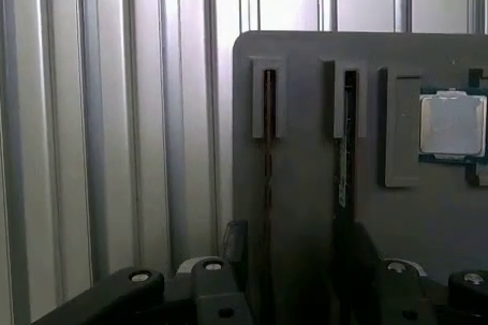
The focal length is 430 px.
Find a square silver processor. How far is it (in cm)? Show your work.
Pixel: (454, 115)
Edge pixels: (453, 159), (456, 90)
Size in pixels = √((456 - 453)² + (159 - 90)²) = 69 px
Physical size ≈ 3.3 cm
Depth = focal length · physical size / size in pixels = 430 · 3.3 / 69 = 20.6 cm
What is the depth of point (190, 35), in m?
0.208
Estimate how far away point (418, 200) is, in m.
0.212
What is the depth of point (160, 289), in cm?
10.2
